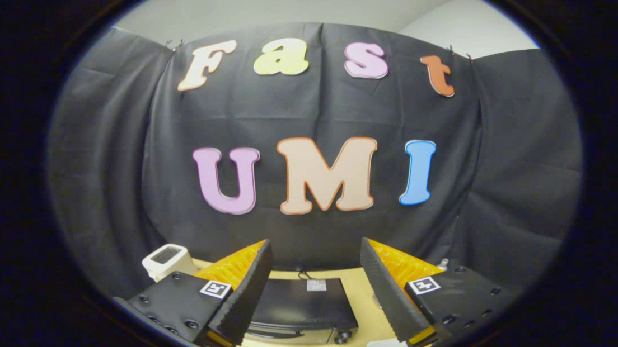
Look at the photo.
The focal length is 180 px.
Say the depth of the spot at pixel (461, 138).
The spot at pixel (461, 138) sits about 0.628 m away.
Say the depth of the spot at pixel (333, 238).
The spot at pixel (333, 238) sits about 0.681 m away.
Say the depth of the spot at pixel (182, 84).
The spot at pixel (182, 84) sits about 0.604 m away.
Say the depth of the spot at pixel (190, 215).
The spot at pixel (190, 215) sits about 0.668 m away.
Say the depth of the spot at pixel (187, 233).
The spot at pixel (187, 233) sits about 0.677 m away.
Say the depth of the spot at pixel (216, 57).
The spot at pixel (216, 57) sits about 0.591 m away.
